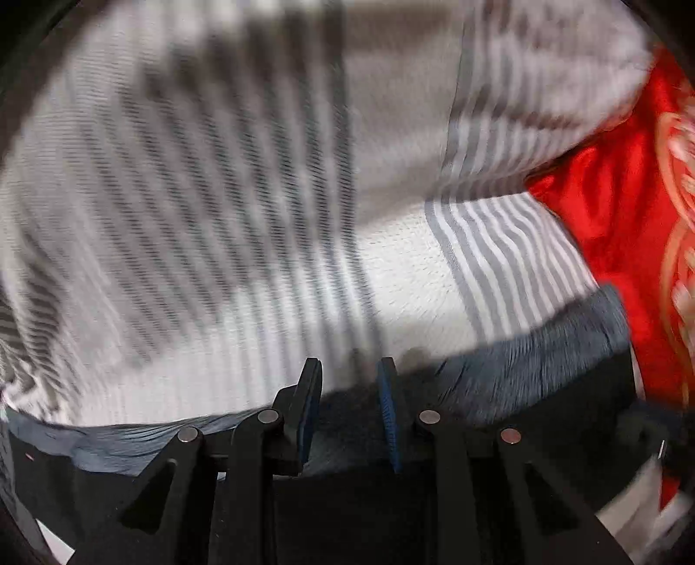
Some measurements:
(1) Find the distance between pixel (x=388, y=409) and the camera.
Options: 13.1 centimetres | 20.2 centimetres | 8.5 centimetres | 5.5 centimetres
Solution: 8.5 centimetres
(2) please estimate depth for pixel (x=130, y=173)
Options: 8.7 centimetres | 14.3 centimetres
Solution: 8.7 centimetres
(3) Compute the depth of pixel (x=374, y=358) in camera coordinates.
Options: 44.9 centimetres | 30.1 centimetres | 20.1 centimetres | 13.5 centimetres
Solution: 13.5 centimetres
